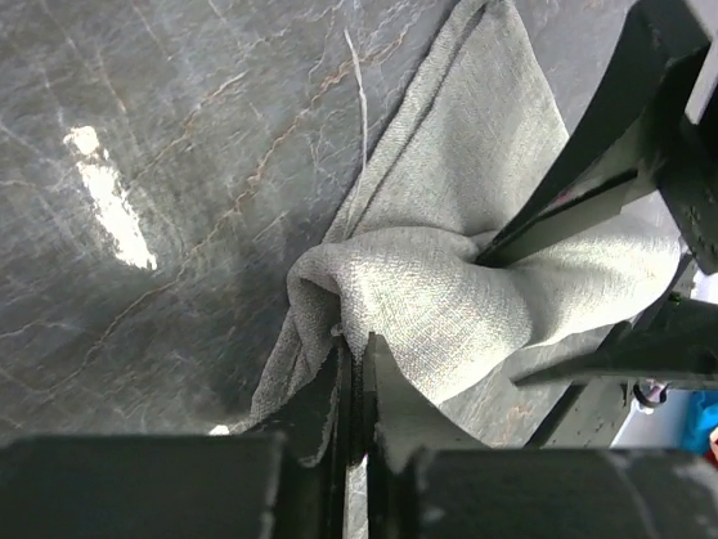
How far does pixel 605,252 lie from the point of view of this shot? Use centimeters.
Close to 24.4 cm.
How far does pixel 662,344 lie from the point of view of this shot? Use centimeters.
Close to 14.8 cm.
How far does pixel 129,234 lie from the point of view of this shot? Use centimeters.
Close to 11.7 cm.
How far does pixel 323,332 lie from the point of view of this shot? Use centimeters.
Close to 15.3 cm.
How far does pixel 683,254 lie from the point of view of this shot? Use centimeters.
Close to 51.7 cm.
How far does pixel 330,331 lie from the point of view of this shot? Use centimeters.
Close to 15.4 cm.
